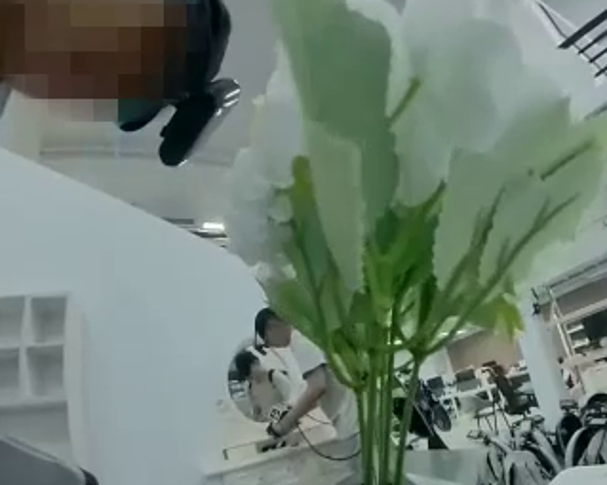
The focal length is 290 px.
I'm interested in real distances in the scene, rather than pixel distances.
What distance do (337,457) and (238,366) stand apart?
920mm

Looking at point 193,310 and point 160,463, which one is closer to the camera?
point 160,463

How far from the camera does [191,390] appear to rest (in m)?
1.691

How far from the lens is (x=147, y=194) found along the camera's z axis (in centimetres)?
638.5

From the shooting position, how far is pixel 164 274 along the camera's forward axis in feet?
6.914

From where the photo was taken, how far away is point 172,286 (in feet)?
6.838

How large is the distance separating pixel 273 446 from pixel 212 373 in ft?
2.048

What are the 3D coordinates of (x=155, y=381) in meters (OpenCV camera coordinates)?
(-0.958, 0.779, 1.633)

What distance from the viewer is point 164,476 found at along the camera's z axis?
1265mm

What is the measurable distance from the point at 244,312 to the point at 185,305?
0.430 m

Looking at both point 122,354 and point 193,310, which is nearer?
point 122,354

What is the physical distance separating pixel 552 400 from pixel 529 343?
22.01 inches

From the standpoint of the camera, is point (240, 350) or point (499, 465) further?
point (240, 350)

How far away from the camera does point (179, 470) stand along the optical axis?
4.354 ft

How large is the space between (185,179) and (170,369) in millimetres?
5314

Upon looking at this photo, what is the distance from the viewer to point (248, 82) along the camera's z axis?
196.31 inches

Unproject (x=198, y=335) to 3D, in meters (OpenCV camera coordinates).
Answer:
(-0.740, 0.600, 1.949)

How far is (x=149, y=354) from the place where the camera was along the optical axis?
1.717m

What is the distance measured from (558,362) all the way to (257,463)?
2.531 metres

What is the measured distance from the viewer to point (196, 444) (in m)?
1.475

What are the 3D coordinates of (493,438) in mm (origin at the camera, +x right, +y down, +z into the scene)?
(1233, 1263, 1320)
